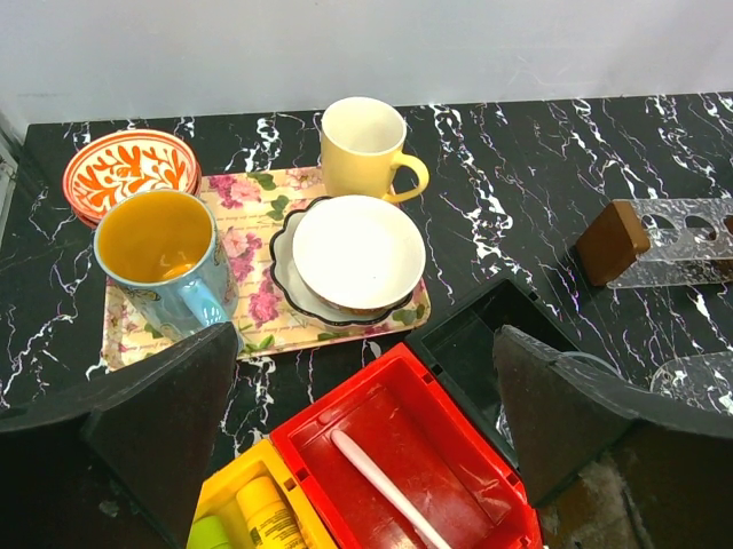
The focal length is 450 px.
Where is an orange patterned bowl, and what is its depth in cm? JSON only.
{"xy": [128, 162], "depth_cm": 44.5}
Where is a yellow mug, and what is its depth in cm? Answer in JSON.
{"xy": [362, 130], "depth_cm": 45.1}
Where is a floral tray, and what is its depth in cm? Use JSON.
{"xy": [250, 205], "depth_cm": 48.8}
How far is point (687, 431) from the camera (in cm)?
6.3
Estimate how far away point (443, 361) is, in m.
0.421
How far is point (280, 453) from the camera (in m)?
0.299
